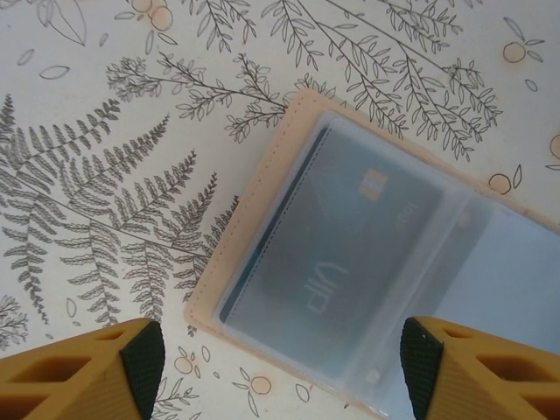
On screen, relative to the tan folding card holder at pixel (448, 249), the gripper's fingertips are lower.
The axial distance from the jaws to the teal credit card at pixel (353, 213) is 56 mm.
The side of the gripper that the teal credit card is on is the right.
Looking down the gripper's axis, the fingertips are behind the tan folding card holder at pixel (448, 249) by 49 mm.
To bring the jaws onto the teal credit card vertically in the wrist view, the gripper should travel 9 mm up.
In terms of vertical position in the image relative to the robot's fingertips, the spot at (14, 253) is further up.
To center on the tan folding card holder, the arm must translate right.
